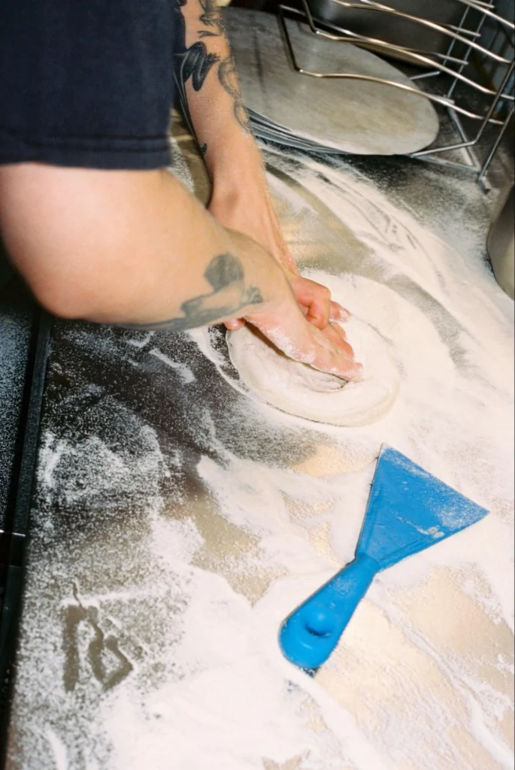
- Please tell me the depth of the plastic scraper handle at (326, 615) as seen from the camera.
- Around 84.6 cm
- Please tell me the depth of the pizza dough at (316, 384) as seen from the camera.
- Around 106.3 cm
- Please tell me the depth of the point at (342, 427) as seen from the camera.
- Around 102.2 cm
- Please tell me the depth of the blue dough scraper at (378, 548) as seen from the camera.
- Around 90.9 cm
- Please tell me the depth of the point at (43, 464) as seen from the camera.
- Around 88.8 cm
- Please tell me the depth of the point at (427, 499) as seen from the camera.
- Around 97.1 cm
